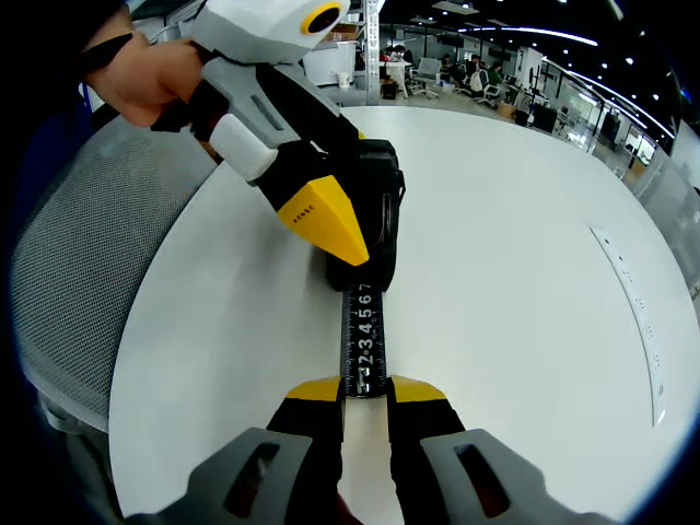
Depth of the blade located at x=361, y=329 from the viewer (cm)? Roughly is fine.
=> 13 centimetres.
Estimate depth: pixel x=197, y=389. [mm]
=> Looks like 118 millimetres.
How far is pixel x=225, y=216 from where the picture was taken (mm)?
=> The camera is 230 millimetres from pixel x=225, y=216.
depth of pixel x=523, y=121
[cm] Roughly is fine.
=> Pixel x=523, y=121 sits about 284 centimetres away.
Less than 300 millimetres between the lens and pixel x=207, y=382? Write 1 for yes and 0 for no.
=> 1
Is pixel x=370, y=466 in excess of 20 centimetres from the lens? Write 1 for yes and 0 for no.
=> 0
